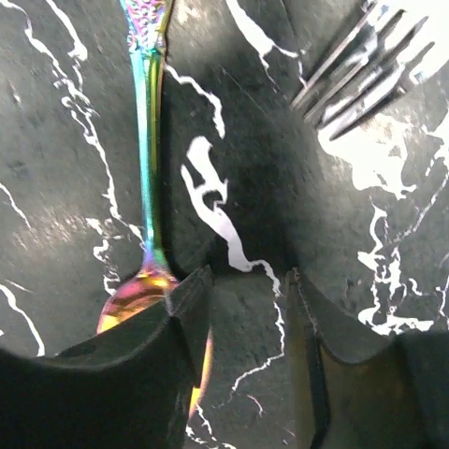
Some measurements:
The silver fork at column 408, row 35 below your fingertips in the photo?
no
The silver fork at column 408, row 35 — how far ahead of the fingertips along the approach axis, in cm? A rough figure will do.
3 cm
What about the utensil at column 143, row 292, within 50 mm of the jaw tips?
yes
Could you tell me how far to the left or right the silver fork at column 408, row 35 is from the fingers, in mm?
right by 47 mm
